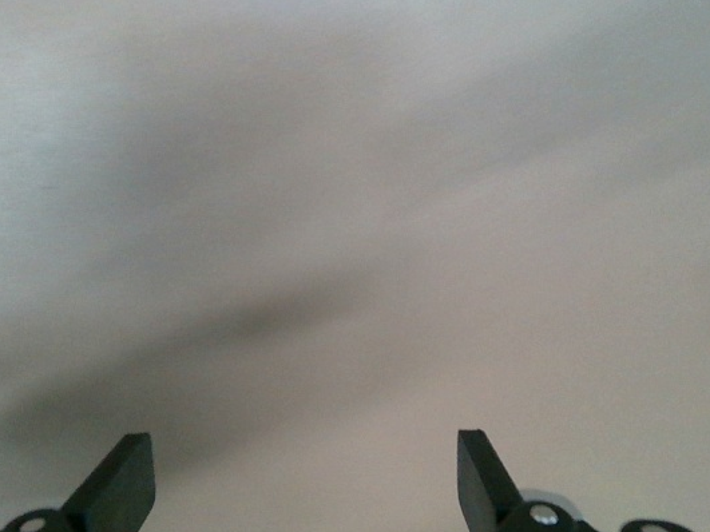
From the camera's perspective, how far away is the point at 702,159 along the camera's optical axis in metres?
0.272

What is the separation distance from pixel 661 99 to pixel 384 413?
0.239m

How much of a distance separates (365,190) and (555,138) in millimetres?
100

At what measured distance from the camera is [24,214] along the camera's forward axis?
265 mm

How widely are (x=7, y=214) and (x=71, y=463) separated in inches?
7.19

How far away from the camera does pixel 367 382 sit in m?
0.329

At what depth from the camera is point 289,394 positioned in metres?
0.330

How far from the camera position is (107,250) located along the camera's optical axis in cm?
27.7

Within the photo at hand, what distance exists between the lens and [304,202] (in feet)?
0.888

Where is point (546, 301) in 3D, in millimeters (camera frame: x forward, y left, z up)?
(308, -112, -21)

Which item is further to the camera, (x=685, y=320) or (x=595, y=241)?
(x=685, y=320)

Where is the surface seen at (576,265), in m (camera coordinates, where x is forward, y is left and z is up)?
(0.298, -0.126, 0.000)

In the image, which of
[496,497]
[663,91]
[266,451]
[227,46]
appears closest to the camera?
[496,497]

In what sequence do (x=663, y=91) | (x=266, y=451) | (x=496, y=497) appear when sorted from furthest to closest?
(x=266, y=451), (x=663, y=91), (x=496, y=497)

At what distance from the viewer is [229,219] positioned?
0.895ft

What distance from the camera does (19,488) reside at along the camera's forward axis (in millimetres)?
357

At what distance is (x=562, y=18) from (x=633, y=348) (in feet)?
0.674

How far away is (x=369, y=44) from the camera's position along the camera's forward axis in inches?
9.28

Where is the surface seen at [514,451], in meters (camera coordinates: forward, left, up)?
(0.363, -0.110, -0.128)

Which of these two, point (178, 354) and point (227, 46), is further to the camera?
point (178, 354)

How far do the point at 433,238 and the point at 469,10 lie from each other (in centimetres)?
11.5

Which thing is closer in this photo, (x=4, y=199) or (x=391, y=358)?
(x=4, y=199)

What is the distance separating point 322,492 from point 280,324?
5.74 inches
